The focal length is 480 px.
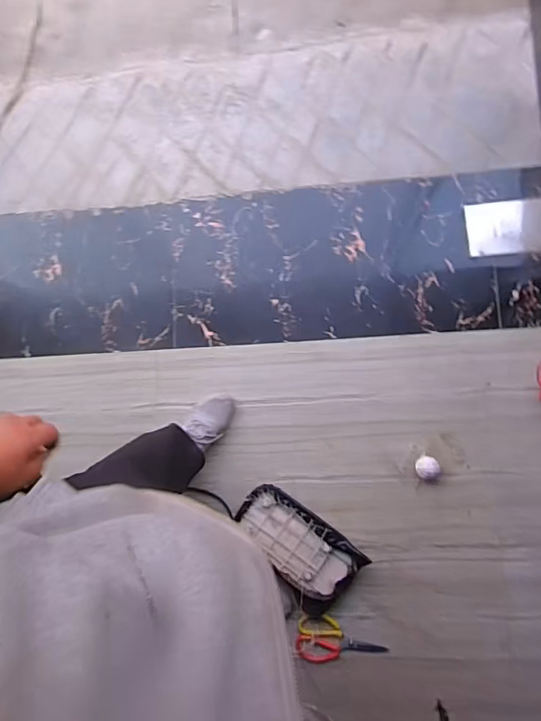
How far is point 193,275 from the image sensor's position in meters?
1.24

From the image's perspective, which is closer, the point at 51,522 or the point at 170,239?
the point at 51,522

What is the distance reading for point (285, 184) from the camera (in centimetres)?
127.4

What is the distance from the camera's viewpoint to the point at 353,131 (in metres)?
1.32

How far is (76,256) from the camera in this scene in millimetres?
1279

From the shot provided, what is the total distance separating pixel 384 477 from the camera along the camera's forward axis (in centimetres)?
116.1

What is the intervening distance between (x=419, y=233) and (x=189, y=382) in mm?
688

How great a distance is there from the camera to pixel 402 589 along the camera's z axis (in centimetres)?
113.4

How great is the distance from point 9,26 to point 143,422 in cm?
137.6

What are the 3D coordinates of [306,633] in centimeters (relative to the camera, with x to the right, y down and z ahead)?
(8.1, 61.7, 109.3)

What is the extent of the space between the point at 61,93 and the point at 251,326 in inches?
38.06

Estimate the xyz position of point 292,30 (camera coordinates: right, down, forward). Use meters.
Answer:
(0.067, -0.999, 1.465)

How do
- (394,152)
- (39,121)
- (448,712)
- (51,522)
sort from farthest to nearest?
(39,121) → (394,152) → (448,712) → (51,522)

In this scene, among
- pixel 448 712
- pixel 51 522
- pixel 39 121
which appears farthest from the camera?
pixel 39 121

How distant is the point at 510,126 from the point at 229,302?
0.88m

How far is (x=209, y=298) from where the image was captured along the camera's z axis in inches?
48.71

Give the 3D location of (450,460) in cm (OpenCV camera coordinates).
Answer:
(43.0, 23.9, 115.3)

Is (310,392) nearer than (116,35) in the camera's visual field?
Yes

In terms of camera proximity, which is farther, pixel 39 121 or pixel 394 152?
pixel 39 121

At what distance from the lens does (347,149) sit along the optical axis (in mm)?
1312

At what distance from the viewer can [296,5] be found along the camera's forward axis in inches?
58.32

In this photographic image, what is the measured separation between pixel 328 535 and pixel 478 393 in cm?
50.0

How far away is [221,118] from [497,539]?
131.3 cm
